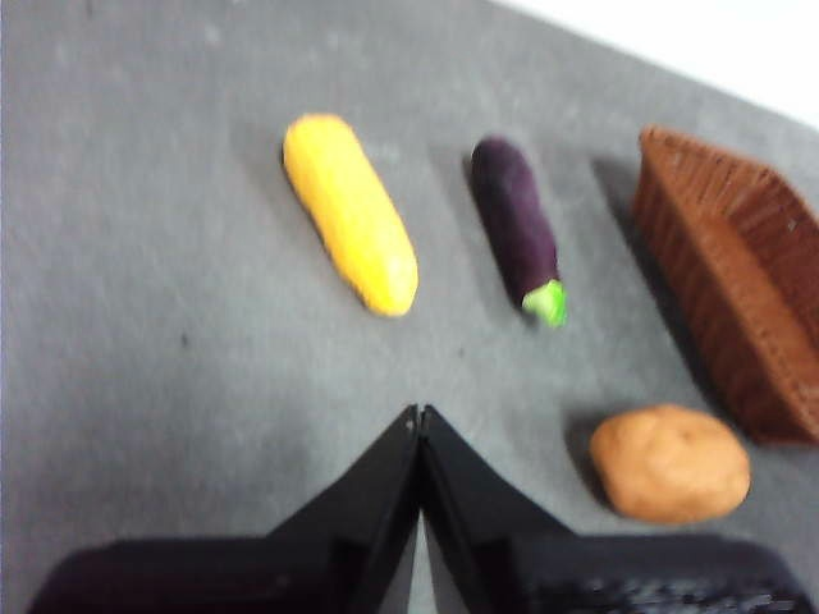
Robot, how far forward along the approach axis is the eggplant at x=513, y=221 from your fingertips? Reply in plain English.
=> About 26.1 centimeters, forward only.
In this picture, the eggplant at x=513, y=221 is left of the gripper or right? Reply in plain English.
=> That's right.
